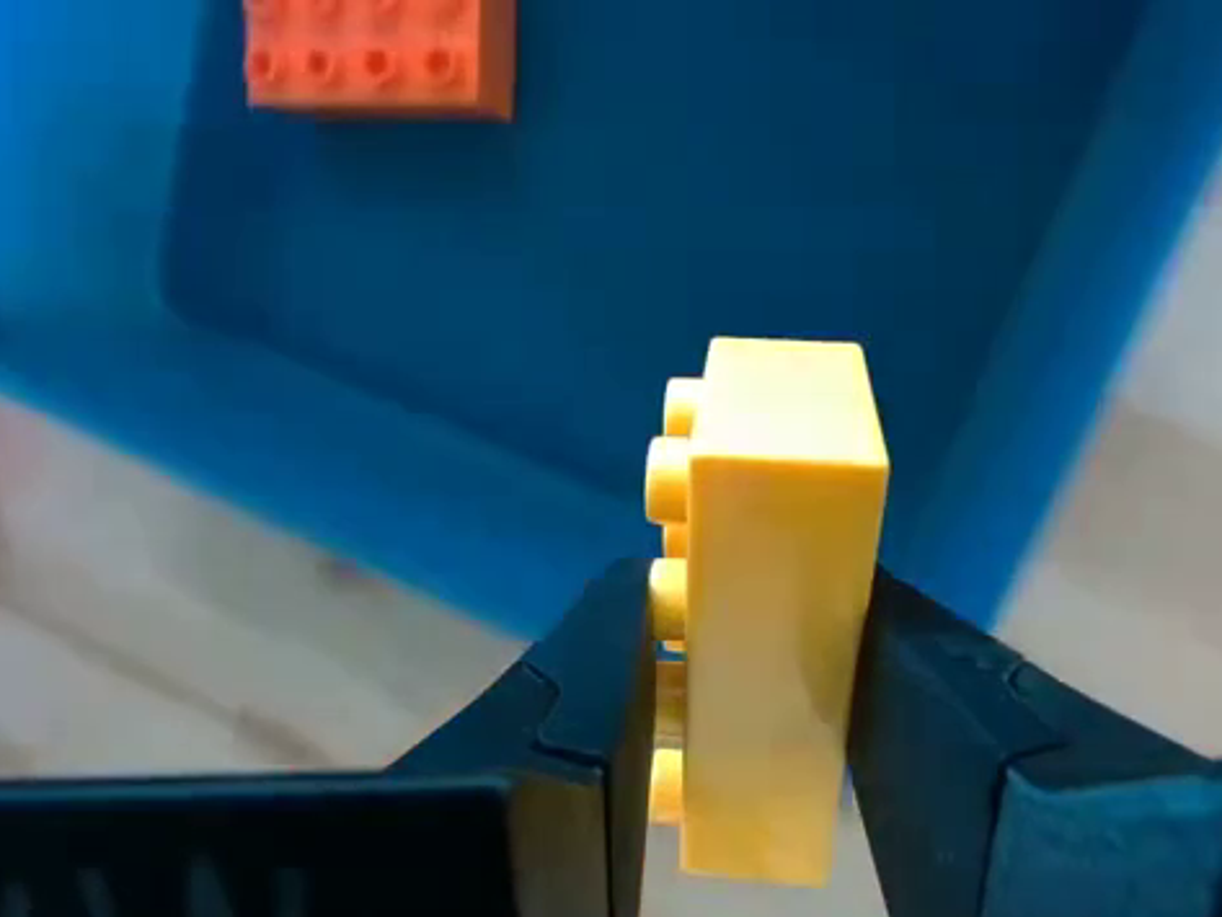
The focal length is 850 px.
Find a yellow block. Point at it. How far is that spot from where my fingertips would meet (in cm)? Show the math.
Where the fingertips would meet: at (765, 607), depth ≈ 10.9 cm
Yellow block: at (771, 455), depth ≈ 8.1 cm
Forward = object depth − fingertip depth = 8.1 − 10.9 = -2.8 cm
Right of the fingertips ≈ -0.2 cm
Down from the fingertips ≈ -1.9 cm
Total distance = √(forward² + right² + down²) = √((-2.8)² + (-0.2)² + (-1.9)²) = 3.4 cm
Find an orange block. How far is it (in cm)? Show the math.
Location: (344, 55)
Edge pixels: (246, 59), (512, 59)
Apparent size = 512 − 246 = 266 px
Physical size ≈ 6.7 cm
Depth = focal length × physical size ÷ apparent size = 850 × 6.7 ÷ 266 = 21.4 cm
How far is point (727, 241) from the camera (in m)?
0.21
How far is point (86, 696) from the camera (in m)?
0.29
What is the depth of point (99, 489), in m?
0.28
